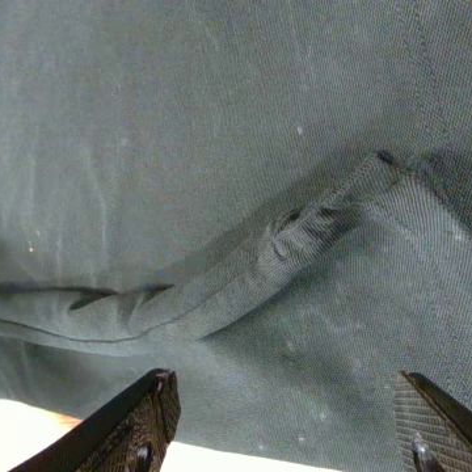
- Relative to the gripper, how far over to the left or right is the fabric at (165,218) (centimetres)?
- Left by 5.9 centimetres.
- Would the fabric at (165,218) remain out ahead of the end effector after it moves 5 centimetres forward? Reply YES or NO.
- YES.
